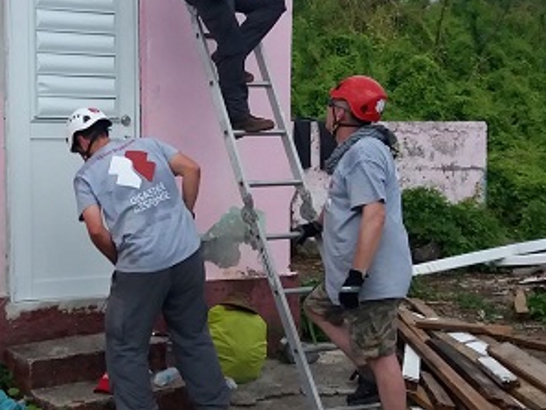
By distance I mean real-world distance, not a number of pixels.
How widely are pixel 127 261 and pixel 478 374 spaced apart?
7.77 feet

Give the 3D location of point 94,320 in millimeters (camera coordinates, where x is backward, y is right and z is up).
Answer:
(-6564, -1116, -725)

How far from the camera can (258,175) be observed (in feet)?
23.7

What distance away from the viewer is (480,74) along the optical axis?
50.5 feet

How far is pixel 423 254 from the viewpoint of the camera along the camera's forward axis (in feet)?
35.7

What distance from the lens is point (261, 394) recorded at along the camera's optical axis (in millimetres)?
6642

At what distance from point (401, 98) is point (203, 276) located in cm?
822

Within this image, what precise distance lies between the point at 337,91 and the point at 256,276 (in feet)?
6.72

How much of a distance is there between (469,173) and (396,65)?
9.01ft

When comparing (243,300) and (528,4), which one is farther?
(528,4)

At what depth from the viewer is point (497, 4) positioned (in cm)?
1766

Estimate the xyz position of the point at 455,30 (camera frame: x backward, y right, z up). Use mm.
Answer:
(-15915, 2706, 2618)

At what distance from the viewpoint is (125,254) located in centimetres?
550

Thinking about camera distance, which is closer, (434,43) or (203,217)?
(203,217)

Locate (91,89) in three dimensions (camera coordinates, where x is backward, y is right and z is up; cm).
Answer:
(-648, -114, 72)

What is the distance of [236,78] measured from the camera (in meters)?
6.41

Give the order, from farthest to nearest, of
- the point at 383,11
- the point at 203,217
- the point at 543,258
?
the point at 383,11 > the point at 543,258 > the point at 203,217

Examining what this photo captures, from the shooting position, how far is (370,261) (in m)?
5.30

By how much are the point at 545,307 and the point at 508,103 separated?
610 centimetres

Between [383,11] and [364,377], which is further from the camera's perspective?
[383,11]

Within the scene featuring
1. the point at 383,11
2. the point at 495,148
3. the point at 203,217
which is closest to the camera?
the point at 203,217

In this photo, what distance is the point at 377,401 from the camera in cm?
620

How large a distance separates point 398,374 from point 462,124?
22.1 ft
